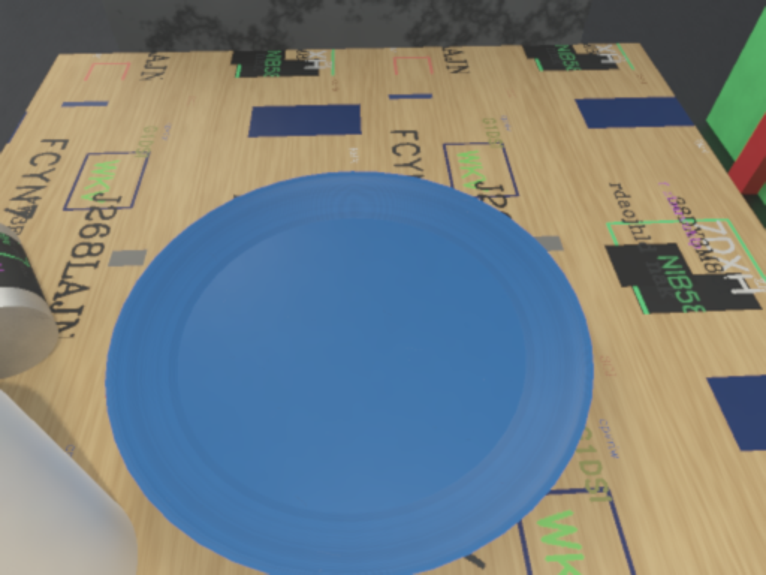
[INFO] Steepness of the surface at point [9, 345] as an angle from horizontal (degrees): 90
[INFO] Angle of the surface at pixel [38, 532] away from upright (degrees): 0
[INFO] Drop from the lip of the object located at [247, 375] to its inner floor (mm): 14
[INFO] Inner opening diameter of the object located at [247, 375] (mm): 266
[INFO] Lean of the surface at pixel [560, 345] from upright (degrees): 67
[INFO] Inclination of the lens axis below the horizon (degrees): 51
